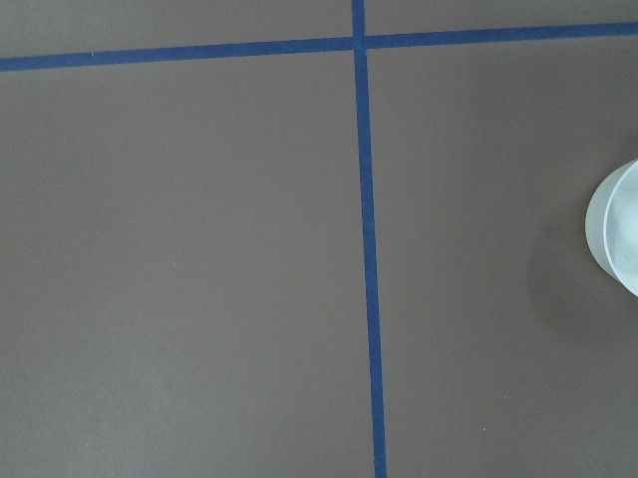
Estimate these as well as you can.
Estimate depth: point x=460, y=19. Report lengths in centimetres. No need to be exact. Number only.
Answer: 36
What's the distance from my viewpoint to point x=540, y=452 in centimetres? No need to be exact. Number only.
Answer: 39
I'm checking: point x=603, y=151 further than 20 cm from the camera? Write 1 for yes and 0 for no.
Answer: 1
Need depth of point x=175, y=275 from the camera. Report lengths in centimetres. No need to be exact. Number only.
Answer: 37
From the camera, how far is point x=165, y=153 in centimetres? No need to be exact. Number only.
Answer: 36
Tell me the distance from the viewpoint to point x=166, y=376. Report lengths in centimetres. No need to be exact. Number only.
Answer: 38
